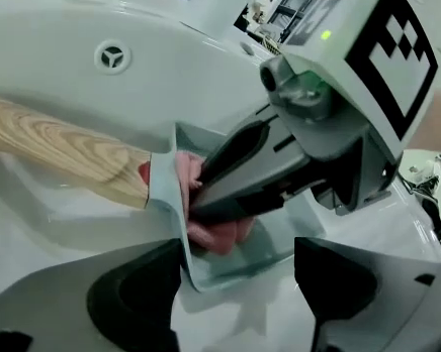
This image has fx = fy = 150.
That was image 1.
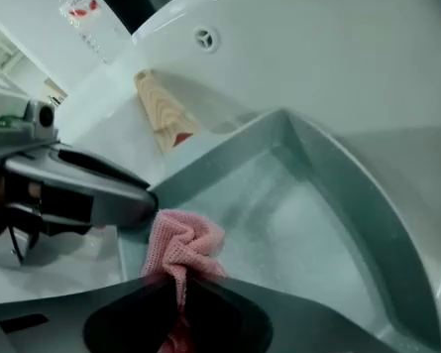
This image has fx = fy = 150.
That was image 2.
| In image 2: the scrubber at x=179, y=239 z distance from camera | 0.096 m. |
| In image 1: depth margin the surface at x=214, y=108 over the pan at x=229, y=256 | 0.040 m. |
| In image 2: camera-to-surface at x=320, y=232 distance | 0.098 m. |
